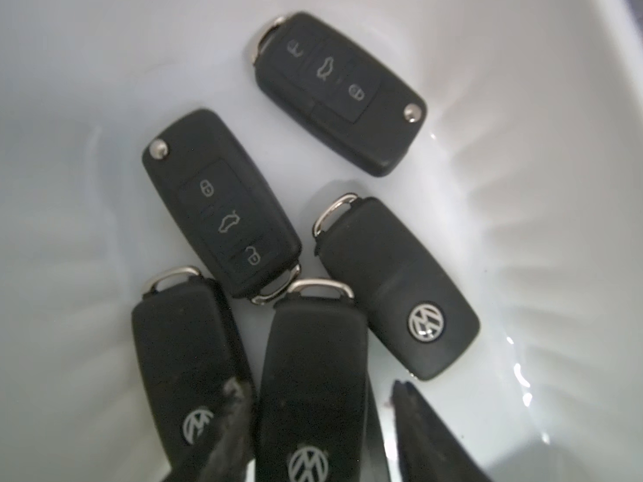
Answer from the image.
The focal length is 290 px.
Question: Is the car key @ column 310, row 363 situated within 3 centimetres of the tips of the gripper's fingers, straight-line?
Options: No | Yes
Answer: Yes

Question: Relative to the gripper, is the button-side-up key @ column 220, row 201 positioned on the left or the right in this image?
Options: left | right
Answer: left

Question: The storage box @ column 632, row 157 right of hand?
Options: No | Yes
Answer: Yes

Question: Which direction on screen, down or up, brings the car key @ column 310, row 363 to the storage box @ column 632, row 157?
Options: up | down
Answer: up

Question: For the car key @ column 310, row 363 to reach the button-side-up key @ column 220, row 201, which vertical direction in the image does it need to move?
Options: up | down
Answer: up

